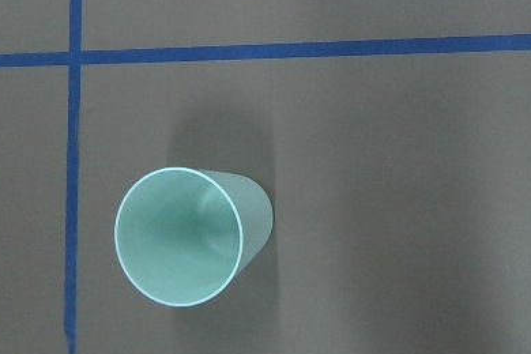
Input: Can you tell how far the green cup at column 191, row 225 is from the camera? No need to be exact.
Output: Approximately 430 millimetres.
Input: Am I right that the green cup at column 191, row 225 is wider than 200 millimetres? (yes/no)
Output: No.
